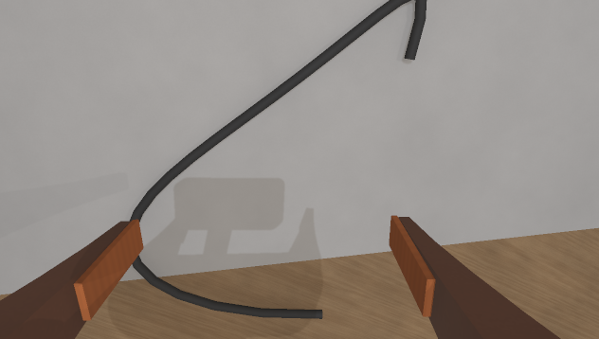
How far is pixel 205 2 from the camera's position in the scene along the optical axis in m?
0.194

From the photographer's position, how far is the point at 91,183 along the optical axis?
0.229 metres

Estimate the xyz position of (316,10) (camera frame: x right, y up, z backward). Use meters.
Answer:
(0.010, 0.094, -0.200)

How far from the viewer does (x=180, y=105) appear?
0.214m

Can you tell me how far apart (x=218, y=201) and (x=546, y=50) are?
23.5 cm

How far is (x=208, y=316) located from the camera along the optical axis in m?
0.277

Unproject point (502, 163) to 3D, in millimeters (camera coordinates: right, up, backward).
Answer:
(143, 5, -246)

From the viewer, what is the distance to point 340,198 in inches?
9.71

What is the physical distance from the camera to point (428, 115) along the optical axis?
0.229m

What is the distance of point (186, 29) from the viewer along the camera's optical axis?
0.198 metres

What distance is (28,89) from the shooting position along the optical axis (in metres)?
0.204

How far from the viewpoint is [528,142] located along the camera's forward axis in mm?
242

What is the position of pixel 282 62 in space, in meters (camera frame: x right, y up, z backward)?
(-0.010, 0.066, -0.210)

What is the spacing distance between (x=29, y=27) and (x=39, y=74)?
0.086ft
